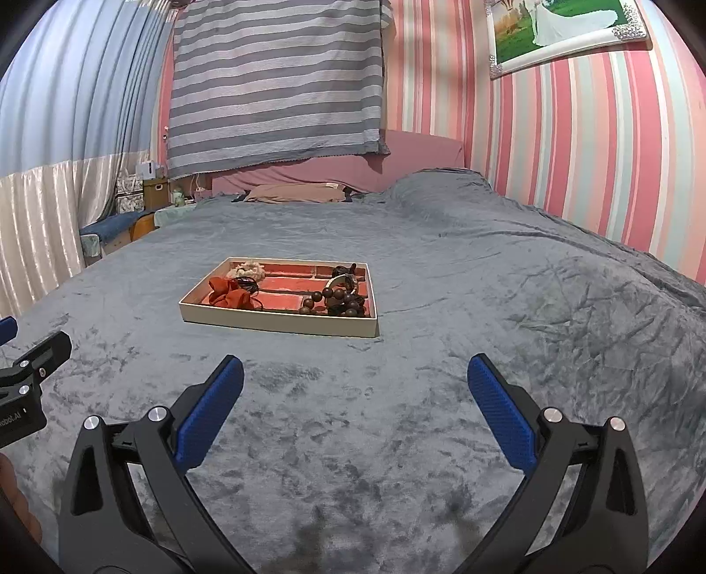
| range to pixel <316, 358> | 360 mm |
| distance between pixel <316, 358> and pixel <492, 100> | 2030 mm |
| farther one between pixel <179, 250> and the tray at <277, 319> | pixel <179, 250> |
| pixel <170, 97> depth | 1561 mm |
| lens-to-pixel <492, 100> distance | 1433 mm |
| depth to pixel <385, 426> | 260 mm |
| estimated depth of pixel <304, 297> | 519 mm |
